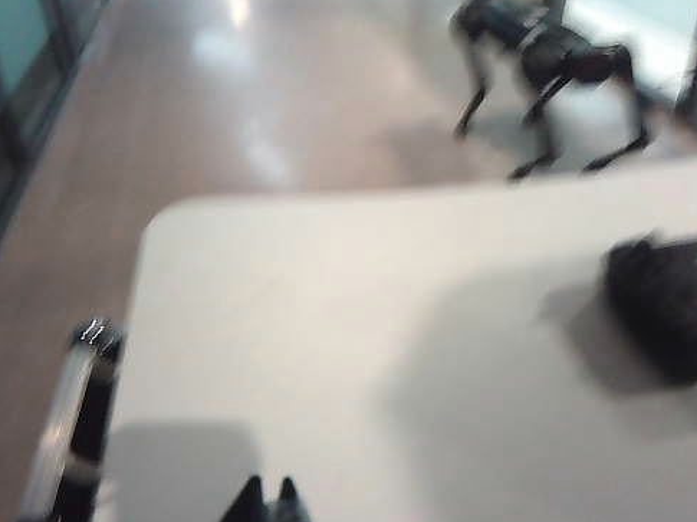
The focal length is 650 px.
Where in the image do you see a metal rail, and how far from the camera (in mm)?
(53, 449), 620 mm

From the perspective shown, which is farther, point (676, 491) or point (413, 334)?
point (413, 334)

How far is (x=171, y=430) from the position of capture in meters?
0.392

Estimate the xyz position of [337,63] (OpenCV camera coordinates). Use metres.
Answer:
(-0.053, -0.910, 2.985)

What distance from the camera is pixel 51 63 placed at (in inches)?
103.67

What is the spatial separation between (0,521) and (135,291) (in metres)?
0.870

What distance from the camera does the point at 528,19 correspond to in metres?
1.915

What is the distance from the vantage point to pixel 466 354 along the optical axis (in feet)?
1.454

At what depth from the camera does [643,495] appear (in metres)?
0.354

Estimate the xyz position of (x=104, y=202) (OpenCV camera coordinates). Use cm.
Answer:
(-76.0, -18.3, 200.8)

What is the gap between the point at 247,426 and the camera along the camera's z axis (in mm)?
395

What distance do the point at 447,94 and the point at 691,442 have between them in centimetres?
239.1

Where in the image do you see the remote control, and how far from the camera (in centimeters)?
[693,304], 41.4 centimeters

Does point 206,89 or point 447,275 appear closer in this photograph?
point 447,275

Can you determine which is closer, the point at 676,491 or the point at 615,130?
the point at 676,491

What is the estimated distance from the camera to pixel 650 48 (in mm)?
2445

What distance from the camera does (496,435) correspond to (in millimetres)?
388

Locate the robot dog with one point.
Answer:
(546, 52)

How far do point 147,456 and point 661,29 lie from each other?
2.524 metres

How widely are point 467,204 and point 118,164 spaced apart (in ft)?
6.148
